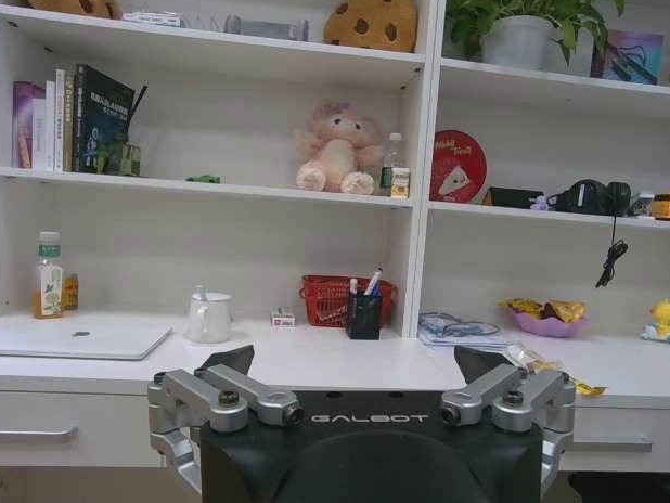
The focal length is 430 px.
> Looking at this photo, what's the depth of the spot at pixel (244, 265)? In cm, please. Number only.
125
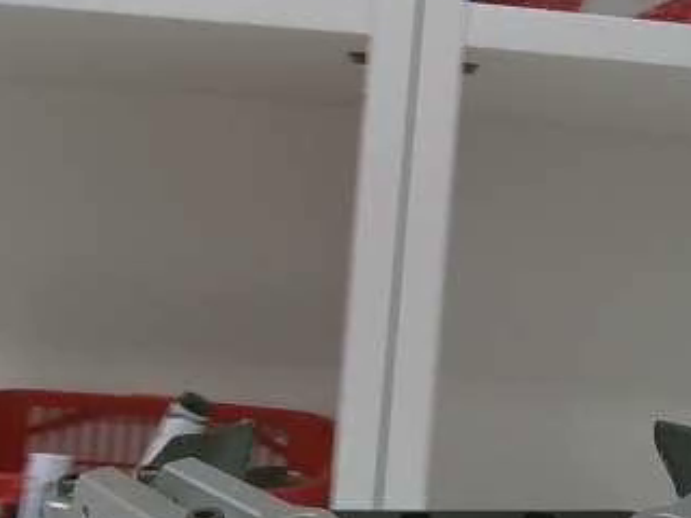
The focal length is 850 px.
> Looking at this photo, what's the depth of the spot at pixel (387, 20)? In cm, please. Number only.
34
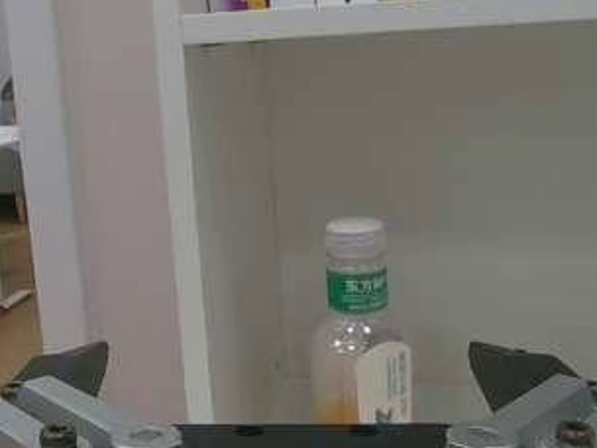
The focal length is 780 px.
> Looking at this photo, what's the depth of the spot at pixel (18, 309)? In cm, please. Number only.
331
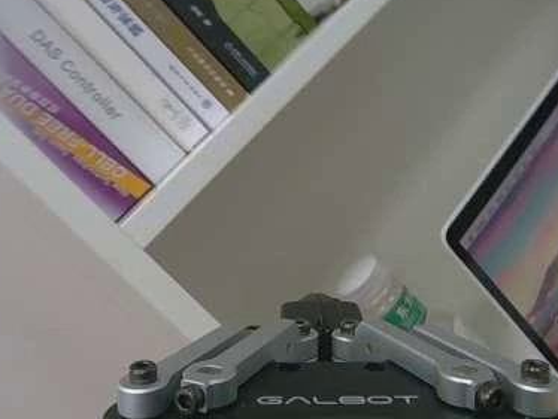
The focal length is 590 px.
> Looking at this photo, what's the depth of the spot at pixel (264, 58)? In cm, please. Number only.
50
